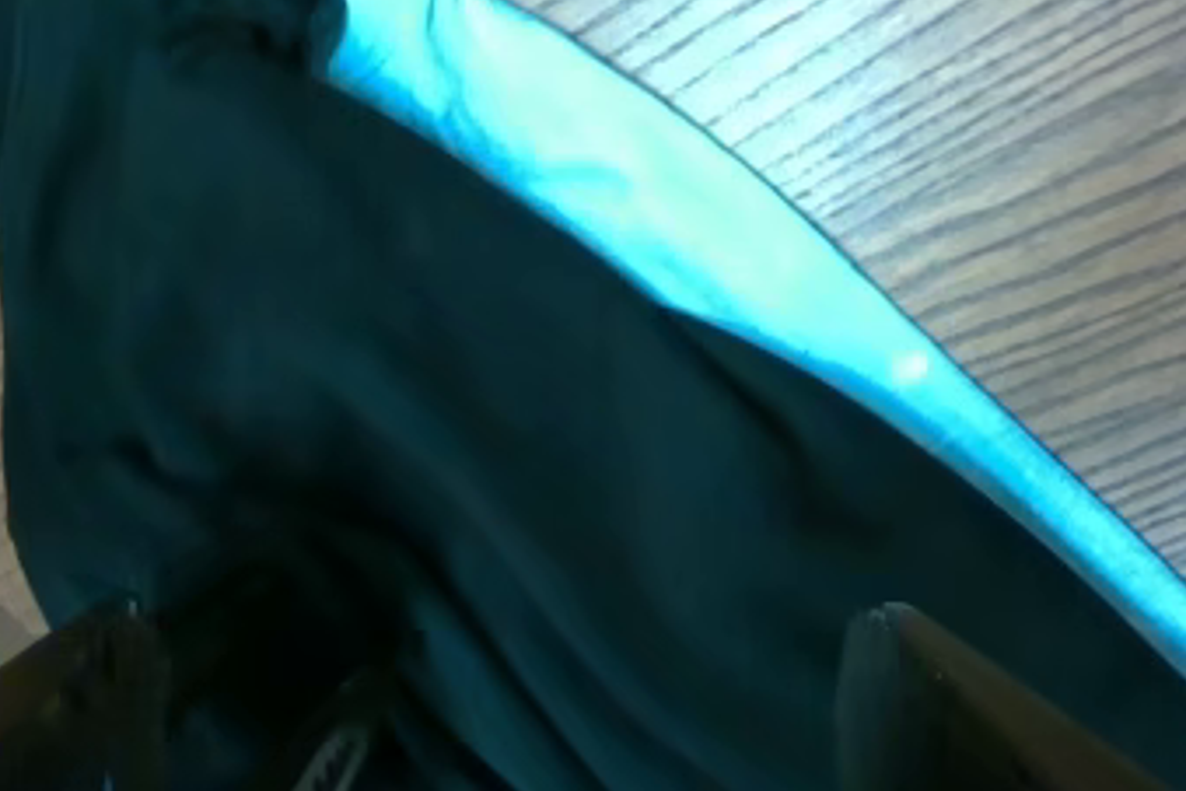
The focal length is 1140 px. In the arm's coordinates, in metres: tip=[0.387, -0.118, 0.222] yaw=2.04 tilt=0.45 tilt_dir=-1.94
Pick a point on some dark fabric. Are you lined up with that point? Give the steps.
Dark fabric: pixel (348, 386)
Where the gripper would land: (759, 295)
Error right in the picture ≈ -0.118 m
Error up in the picture ≈ -0.031 m
Picture right, in the arm's axes = (cos(yaw), sin(yaw)) = (cos(2.04), sin(2.04)) = (-0.452, 0.892)
Picture up, in the arm's axes = (-sin(yaw), cos(yaw)) = (-0.892, -0.452)
Move = error right × picture right + error up × picture up = -0.118 × (-0.452, 0.892) + (-0.031) × (-0.892, -0.452) = (0.081, -0.091) m
New position = tip + move = (0.387, -0.118) + (0.081, -0.091) = (0.468, -0.209) m
Length of the move = √(0.081² + (-0.091)²) = 0.122 m
Lined up (within 0.02 m)? 0.122 ≥ 0.02, so no
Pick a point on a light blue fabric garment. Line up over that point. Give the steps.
Light blue fabric garment: pixel (449, 61)
Where the gripper would land: (759, 295)
Error right in the picture ≈ -0.091 m
Error up in the picture ≈ 0.065 m
Picture right, in the arm's axes = (cos(yaw), sin(yaw)) = (cos(2.04), sin(2.04)) = (-0.452, 0.892)
Picture up, in the arm's axes = (-sin(yaw), cos(yaw)) = (-0.892, -0.452)
Move = error right × picture right + error up × picture up = -0.091 × (-0.452, 0.892) + 0.065 × (-0.892, -0.452) = (-0.017, -0.111) m
New position = tip + move = (0.387, -0.118) + (-0.017, -0.111) = (0.370, -0.229) m
Length of the move = √((-0.017)² + (-0.111)²) = 0.112 m
Already lined up (within 0.02 m)? 0.112 ≥ 0.02, so no
